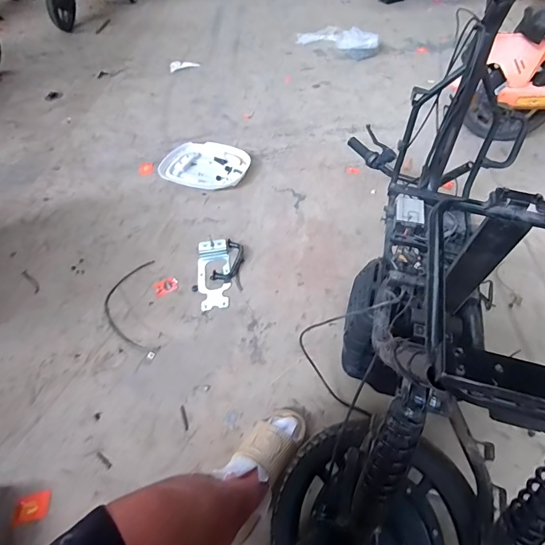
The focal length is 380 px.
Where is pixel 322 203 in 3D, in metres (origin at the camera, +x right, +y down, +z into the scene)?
(0.197, -0.272, 1.431)

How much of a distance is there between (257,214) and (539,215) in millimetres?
1045

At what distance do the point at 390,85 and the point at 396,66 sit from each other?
0.24 metres

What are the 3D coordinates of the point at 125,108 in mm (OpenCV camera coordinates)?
(-742, -853, 1945)

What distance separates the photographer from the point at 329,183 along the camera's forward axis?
58.68 inches

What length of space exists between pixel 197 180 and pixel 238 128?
0.42m

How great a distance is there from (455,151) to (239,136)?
38.58 inches

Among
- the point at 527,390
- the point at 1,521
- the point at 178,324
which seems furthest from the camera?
the point at 178,324

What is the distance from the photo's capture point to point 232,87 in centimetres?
203.8

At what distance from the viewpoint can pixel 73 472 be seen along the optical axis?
956 millimetres

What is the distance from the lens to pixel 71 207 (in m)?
1.51

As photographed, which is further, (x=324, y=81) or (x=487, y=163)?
(x=324, y=81)

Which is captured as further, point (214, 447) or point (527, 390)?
point (214, 447)

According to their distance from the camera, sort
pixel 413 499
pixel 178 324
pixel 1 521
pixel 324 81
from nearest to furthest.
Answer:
1. pixel 413 499
2. pixel 1 521
3. pixel 178 324
4. pixel 324 81

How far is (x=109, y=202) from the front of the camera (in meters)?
1.51

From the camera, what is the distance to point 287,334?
111.2 centimetres

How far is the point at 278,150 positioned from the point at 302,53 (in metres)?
0.99

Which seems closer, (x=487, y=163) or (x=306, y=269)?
(x=487, y=163)

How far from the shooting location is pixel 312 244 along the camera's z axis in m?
1.31

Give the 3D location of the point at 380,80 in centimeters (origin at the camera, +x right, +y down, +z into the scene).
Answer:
(59.9, -106.2, 196.1)

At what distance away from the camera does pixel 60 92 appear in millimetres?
2097

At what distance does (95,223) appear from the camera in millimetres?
1440

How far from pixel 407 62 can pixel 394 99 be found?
45.0cm
